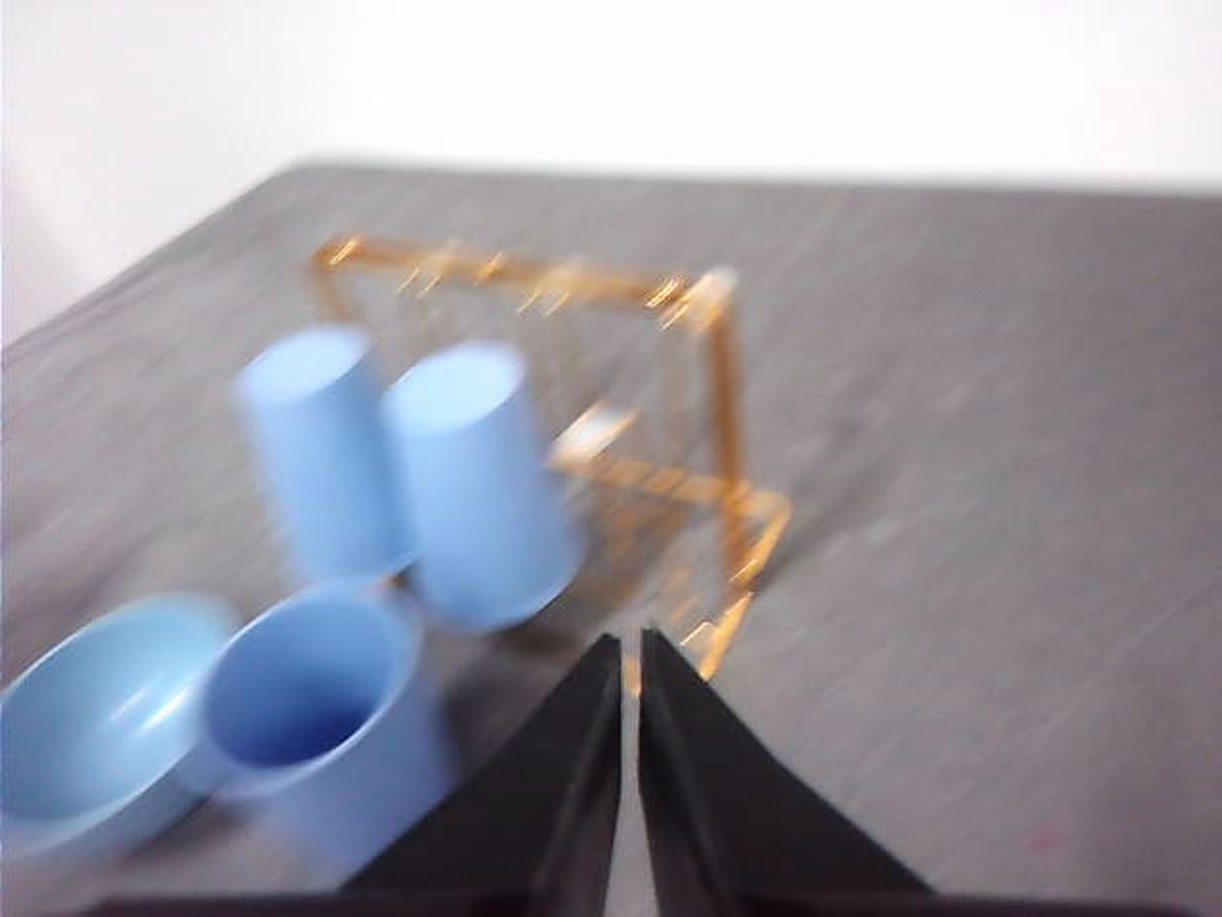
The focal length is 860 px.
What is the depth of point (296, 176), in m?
1.01
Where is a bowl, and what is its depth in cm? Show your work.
Location: (100, 730)
Edge pixels: (118, 610), (118, 853)
Size in pixels = 853 - 610 = 243 px
Actual size: about 11.9 cm
Distance from the camera = focal length * actual size / size in pixels = 860 * 11.9 / 243 = 42.1 cm
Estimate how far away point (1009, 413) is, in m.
0.50
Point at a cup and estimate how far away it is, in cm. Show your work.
Location: (499, 539)
Edge pixels: (431, 355), (516, 621)
Size in pixels = sqrt((516 - 431)^2 + (621 - 355)^2) = 279 px
Actual size: about 13.0 cm
Distance from the camera = focal length * actual size / size in pixels = 860 * 13.0 / 279 = 40.1 cm
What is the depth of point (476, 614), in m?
0.40
